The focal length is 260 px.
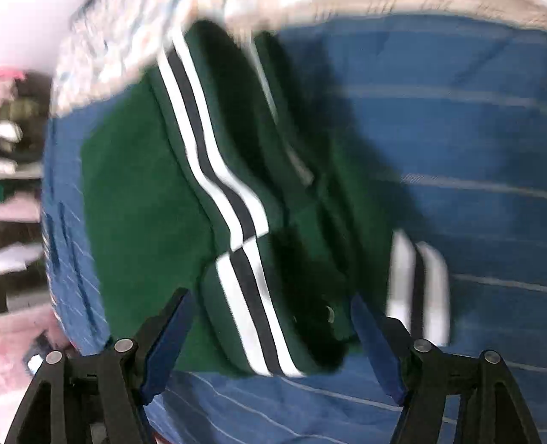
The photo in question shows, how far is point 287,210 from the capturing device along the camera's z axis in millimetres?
135

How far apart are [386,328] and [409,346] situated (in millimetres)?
12

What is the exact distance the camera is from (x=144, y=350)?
0.069 meters

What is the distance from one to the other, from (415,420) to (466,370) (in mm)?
30

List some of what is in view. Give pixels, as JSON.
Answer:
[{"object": "dark green garment", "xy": [145, 189]}, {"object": "blue striped bedsheet", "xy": [487, 138]}]

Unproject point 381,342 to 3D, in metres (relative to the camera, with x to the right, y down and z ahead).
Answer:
(0.037, 0.042, 0.079)

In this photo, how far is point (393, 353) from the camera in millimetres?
68

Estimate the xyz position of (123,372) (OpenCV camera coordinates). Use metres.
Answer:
(-0.044, 0.044, 0.058)

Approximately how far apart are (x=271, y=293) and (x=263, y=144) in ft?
0.259

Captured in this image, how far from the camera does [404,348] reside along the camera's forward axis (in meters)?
0.070

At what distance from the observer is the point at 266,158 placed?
13.7 cm

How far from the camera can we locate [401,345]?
0.072 metres

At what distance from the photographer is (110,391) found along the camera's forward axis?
0.049 meters

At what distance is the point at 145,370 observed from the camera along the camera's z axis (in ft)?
0.205
